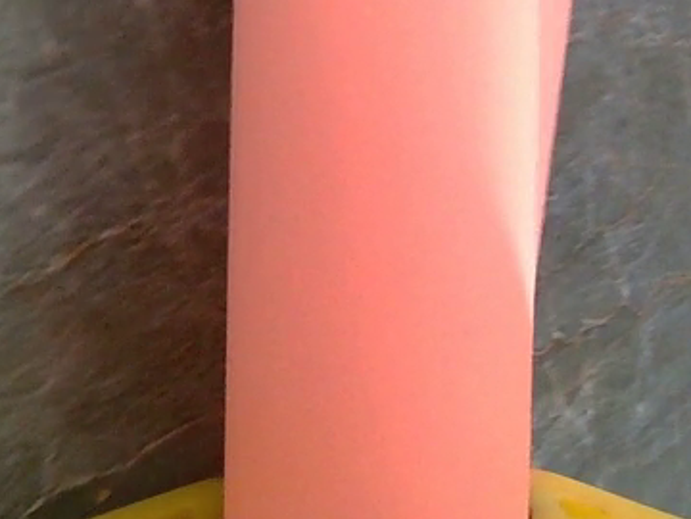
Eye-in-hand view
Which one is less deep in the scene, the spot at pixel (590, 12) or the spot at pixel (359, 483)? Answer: The spot at pixel (359, 483) is closest.
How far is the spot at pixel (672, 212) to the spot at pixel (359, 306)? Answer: Looks like 133 mm.
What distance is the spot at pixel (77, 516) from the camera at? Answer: It's roughly 89 mm from the lens.
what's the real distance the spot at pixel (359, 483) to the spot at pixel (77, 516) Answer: approx 43 mm
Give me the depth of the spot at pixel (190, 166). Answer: 91 mm.
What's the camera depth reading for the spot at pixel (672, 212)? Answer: 171 mm, roughly.
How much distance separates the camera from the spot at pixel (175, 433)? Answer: Approximately 96 mm.
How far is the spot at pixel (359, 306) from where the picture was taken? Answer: Estimated at 62 mm.
